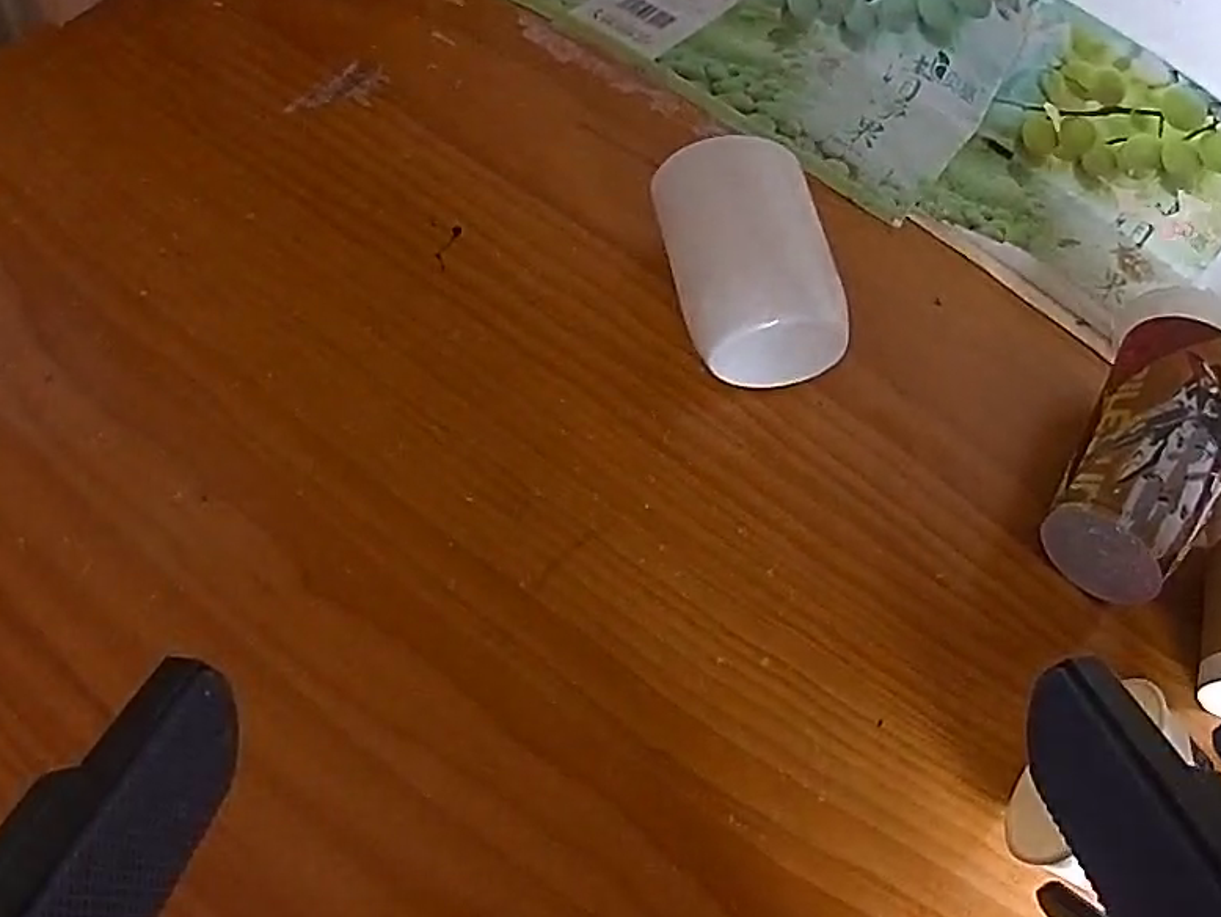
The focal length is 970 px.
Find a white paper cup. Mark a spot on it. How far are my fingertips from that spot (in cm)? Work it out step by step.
Where the fingertips would meet: pixel (622, 643), depth ≈ 13.1 cm
White paper cup: pixel (763, 302), depth ≈ 33.8 cm
Forward = object depth - fingertip depth = 33.8 - 13.1 = 20.7 cm
Right of the fingertips ≈ 4.9 cm
Down from the fingertips ≈ -6.6 cm
Straight-line distance = √(forward² + right² + down²) = √(20.7² + 4.9² + (-6.6)²) = 22.3 cm
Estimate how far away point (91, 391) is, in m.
0.327
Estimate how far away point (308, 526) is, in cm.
31.5
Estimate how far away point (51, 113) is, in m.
0.401
